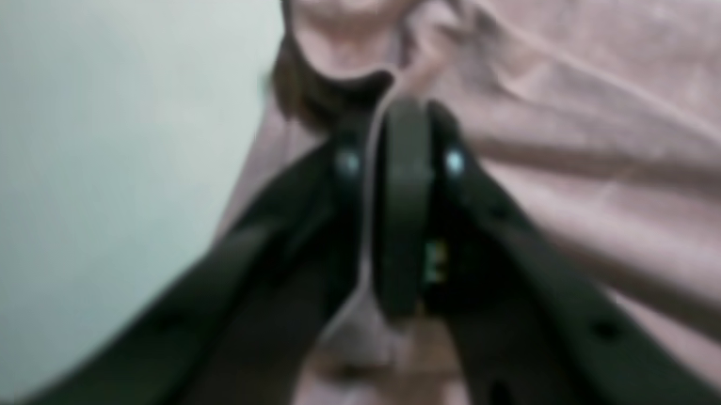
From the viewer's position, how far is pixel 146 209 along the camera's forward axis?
0.486 feet

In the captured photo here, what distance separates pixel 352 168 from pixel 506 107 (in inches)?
2.17

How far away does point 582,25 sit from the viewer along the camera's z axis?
134 mm

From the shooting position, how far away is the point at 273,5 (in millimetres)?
148

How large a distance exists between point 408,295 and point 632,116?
76mm

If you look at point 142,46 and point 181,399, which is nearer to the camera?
point 181,399

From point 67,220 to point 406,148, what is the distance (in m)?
0.104

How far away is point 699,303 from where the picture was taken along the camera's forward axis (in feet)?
0.426

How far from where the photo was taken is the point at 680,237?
0.132 m

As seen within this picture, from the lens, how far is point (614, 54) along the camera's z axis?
13.3 cm

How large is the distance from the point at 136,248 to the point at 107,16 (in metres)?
0.068

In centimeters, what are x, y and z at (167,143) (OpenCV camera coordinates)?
(-5.5, -1.7, 14.8)

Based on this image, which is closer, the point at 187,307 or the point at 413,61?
the point at 187,307

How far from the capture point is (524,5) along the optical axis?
0.136 meters

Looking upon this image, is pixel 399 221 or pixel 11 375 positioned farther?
pixel 11 375

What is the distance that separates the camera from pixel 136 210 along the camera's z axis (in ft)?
0.486

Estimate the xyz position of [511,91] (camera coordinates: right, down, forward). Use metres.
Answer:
(0.040, -0.029, 0.131)

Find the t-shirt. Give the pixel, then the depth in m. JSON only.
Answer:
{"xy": [668, 152], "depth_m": 0.129}
